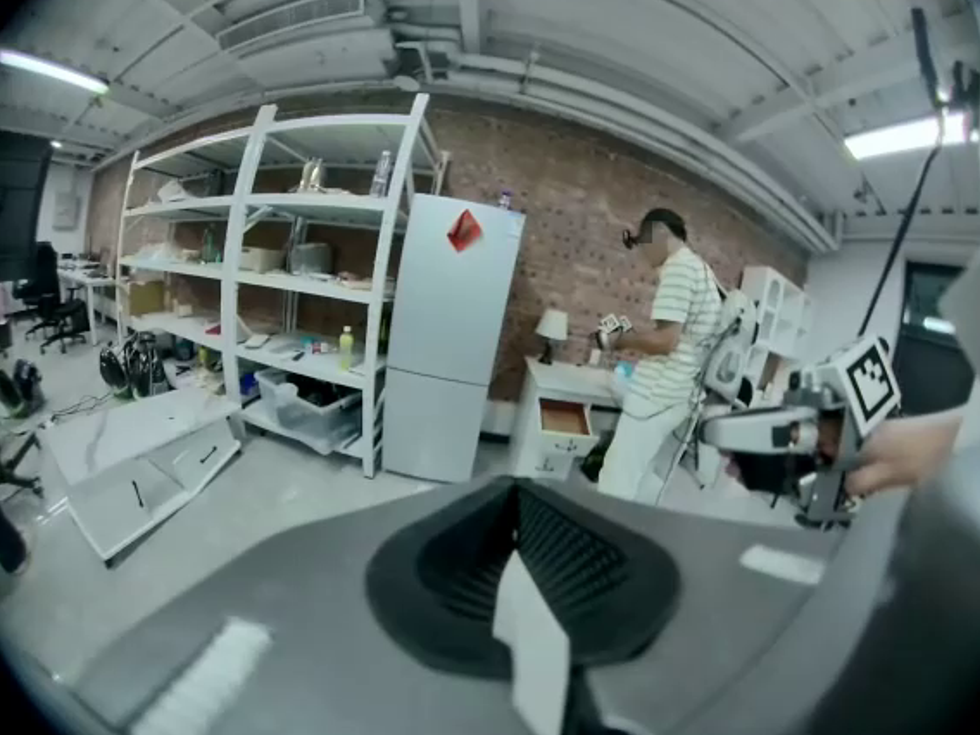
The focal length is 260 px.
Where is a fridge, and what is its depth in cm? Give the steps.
Position in the image: (449, 333)
Endpoints: (390, 328), (498, 351)
Apparent size = √((498 − 390)² + (351 − 328)²) = 110 px
Real size ≈ 54.1 cm
Depth = focal length × real size / apparent size = 260 × 54.1 / 110 = 127.9 cm
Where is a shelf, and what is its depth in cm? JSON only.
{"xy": [283, 263], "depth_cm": 151.9}
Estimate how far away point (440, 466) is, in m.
1.400
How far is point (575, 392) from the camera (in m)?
1.383
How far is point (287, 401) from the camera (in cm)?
111.5
